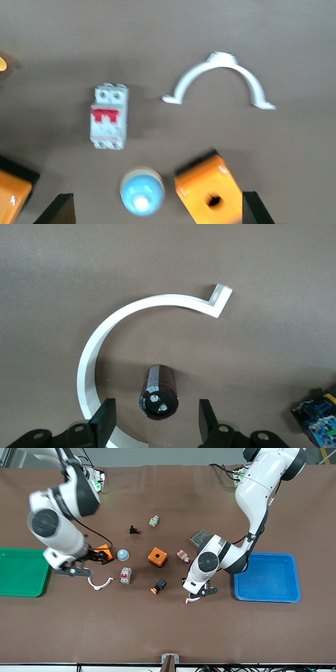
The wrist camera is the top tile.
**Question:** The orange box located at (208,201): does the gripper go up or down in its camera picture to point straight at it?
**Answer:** Down

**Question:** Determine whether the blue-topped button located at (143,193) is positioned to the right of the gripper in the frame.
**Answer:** No

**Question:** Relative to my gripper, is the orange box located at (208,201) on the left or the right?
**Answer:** Right

